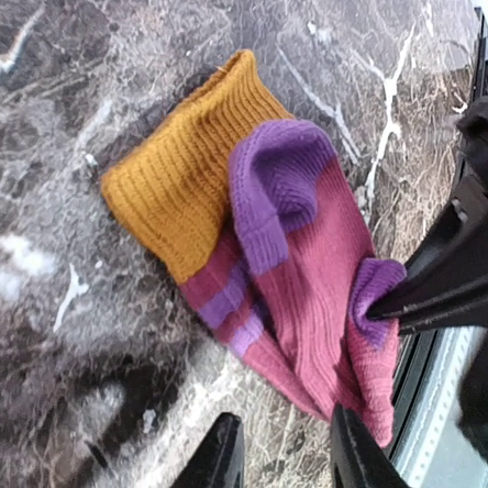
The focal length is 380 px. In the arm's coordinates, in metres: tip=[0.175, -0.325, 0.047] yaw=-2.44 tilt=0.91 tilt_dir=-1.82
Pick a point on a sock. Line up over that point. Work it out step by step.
Sock: at (303, 235)
Going straight down, the gripper lands at: (204, 387)
Error right in the image ≈ 0.038 m
Error up in the image ≈ 0.051 m
Image right, in the arm's axes = (cos(yaw), sin(yaw)) = (cos(-2.44), sin(-2.44)) = (-0.764, -0.645)
Image up, in the arm's axes = (-sin(yaw), cos(yaw)) = (0.645, -0.764)
Move = error right × image right + error up × image up = 0.038 × (-0.764, -0.645) + 0.051 × (0.645, -0.764) = (0.004, -0.063) m
Goal = tip + move = (0.175, -0.325) + (0.004, -0.063) = (0.179, -0.388) m
Distance to move = √(0.004² + (-0.063)²) = 0.063 m
Already lined up (within 0.02 m)? 0.063 ≥ 0.02, so no
